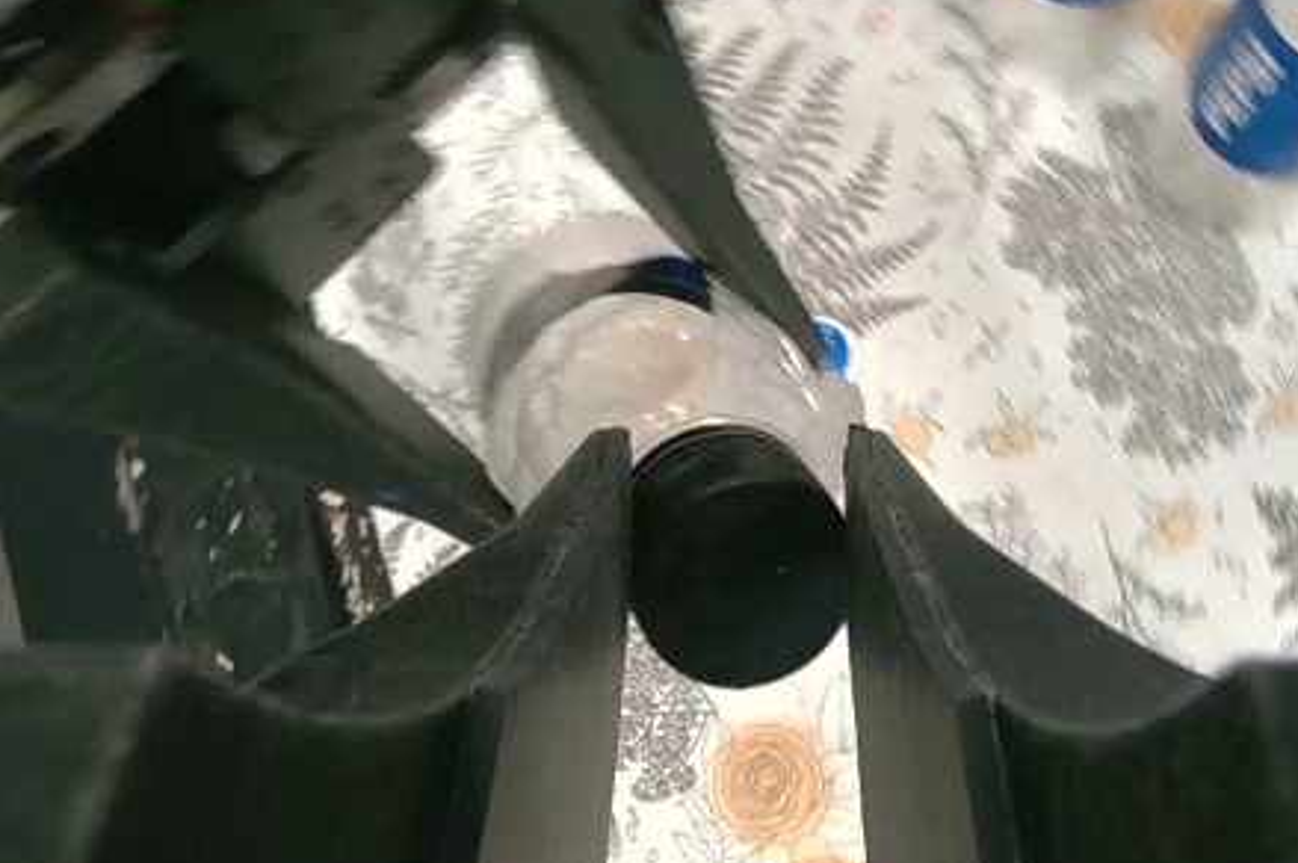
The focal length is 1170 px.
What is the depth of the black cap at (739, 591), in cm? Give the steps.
Physical size ≈ 3.2 cm
Endpoints: (739, 430), (739, 687)
Apparent size = 687 − 430 = 257 px
Depth = focal length × physical size / apparent size = 1170 × 3.2 / 257 = 14.6 cm
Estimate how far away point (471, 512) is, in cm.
19.1
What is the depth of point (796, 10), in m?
0.445
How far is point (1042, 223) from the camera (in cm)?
41.8
